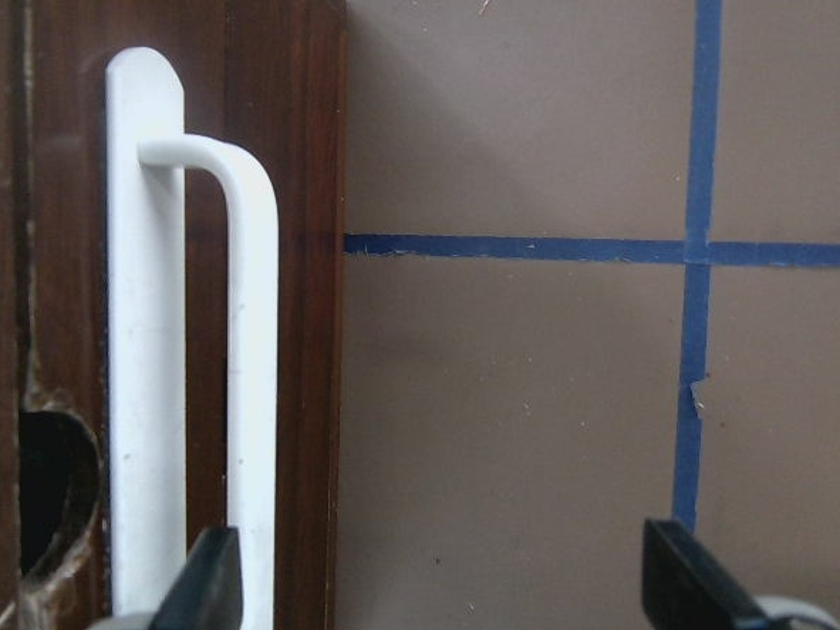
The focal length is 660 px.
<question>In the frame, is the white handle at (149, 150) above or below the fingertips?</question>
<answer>Above.</answer>
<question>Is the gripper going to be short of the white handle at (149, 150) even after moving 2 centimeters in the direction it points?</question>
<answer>No.</answer>
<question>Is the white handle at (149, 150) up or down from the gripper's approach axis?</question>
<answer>Up.</answer>
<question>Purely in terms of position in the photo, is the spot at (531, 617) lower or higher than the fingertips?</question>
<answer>Lower.</answer>
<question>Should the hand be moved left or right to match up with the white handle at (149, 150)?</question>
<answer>left</answer>
